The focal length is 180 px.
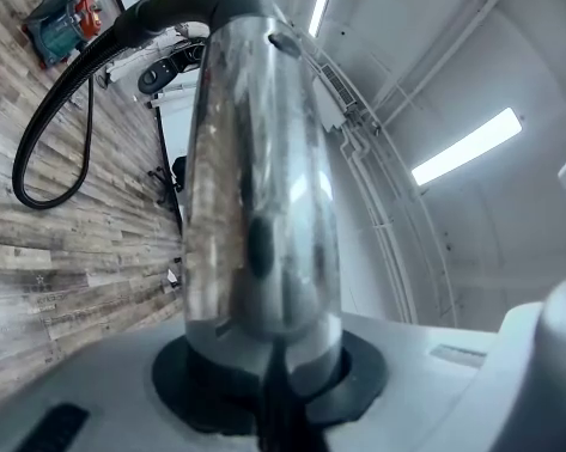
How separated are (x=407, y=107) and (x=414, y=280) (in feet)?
8.423

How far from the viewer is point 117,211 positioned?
108.8 centimetres

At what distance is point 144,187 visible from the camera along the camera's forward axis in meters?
1.657

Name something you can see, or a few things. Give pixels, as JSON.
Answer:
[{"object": "tube", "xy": [260, 211]}, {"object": "looped hose", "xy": [52, 152]}]

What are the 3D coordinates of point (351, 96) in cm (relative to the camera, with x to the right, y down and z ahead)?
(104.1, -186.5, 224.4)

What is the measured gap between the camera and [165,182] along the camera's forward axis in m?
2.095

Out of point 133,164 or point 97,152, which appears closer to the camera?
point 97,152

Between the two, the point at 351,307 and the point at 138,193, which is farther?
the point at 351,307

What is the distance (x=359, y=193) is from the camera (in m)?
3.028

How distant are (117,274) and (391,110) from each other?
360.8 cm

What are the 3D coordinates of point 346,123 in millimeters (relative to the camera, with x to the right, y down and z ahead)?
(1020, -1574, 2556)

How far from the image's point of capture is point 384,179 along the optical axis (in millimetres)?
2619

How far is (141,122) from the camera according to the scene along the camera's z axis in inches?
73.96

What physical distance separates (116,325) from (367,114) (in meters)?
3.676

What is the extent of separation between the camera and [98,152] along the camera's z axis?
0.931 metres

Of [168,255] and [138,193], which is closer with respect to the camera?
[138,193]

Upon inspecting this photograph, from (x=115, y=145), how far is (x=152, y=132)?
1420 millimetres

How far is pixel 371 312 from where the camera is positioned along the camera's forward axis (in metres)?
2.775
